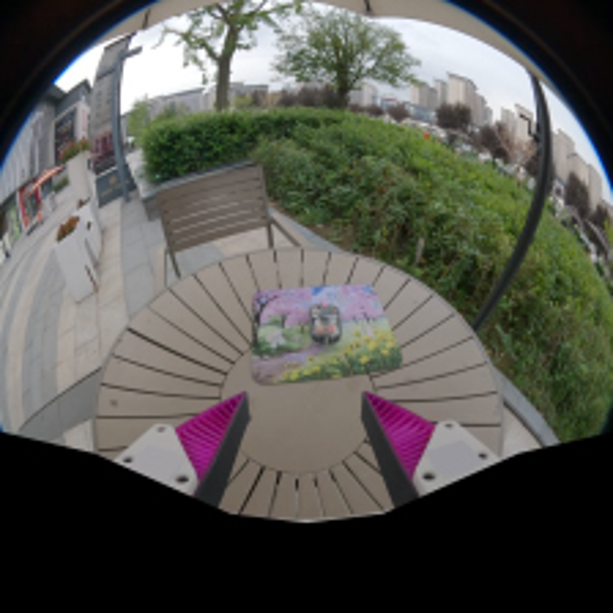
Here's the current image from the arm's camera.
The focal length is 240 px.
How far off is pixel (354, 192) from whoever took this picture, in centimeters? 195.4
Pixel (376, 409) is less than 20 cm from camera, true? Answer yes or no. yes
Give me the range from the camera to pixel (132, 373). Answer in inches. 14.2
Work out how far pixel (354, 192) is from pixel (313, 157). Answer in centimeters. 71.0
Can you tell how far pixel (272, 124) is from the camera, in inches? 110.6
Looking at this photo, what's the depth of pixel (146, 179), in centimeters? 258.3
